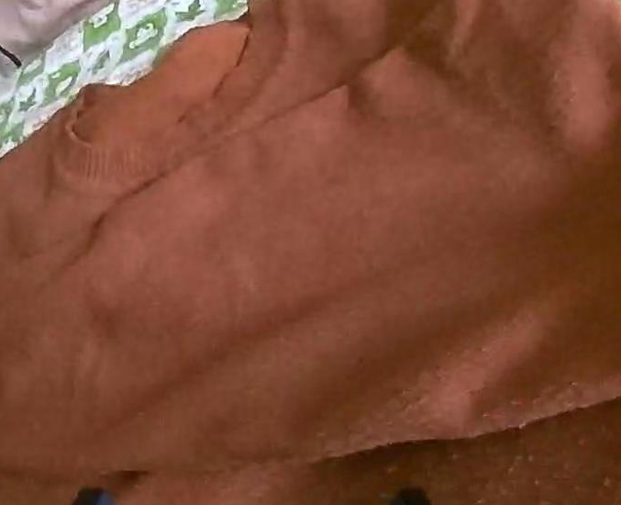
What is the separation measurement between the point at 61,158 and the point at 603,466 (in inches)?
12.35

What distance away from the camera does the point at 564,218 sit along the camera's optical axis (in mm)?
163

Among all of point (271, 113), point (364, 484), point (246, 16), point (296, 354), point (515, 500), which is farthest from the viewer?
point (246, 16)

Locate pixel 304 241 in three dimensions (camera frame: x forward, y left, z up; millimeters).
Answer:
(218, 2, 4)

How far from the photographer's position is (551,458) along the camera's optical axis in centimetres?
13.0

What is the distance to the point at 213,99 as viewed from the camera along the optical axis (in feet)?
0.962

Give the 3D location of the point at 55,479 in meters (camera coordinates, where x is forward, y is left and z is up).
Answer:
(0.202, 0.105, -0.091)

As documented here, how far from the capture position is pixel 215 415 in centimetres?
18.8

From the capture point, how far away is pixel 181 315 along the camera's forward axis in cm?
22.3

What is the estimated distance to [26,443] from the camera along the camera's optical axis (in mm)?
217

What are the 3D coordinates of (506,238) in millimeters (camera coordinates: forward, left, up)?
(172, -62, 6)

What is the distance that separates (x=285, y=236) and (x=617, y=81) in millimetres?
143

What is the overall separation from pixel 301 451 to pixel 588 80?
0.165m

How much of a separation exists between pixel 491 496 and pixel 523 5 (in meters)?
0.185

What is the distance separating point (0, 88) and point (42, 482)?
401 millimetres

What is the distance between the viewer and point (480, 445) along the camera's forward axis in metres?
0.143

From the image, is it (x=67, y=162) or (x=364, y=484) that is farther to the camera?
(x=67, y=162)

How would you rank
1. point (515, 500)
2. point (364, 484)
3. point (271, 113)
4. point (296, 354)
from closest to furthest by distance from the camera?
point (515, 500) < point (364, 484) < point (296, 354) < point (271, 113)

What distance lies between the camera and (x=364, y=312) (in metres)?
0.185

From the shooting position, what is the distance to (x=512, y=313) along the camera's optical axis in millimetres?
153

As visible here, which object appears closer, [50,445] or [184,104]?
[50,445]

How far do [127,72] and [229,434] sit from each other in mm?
279

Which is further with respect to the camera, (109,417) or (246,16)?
(246,16)
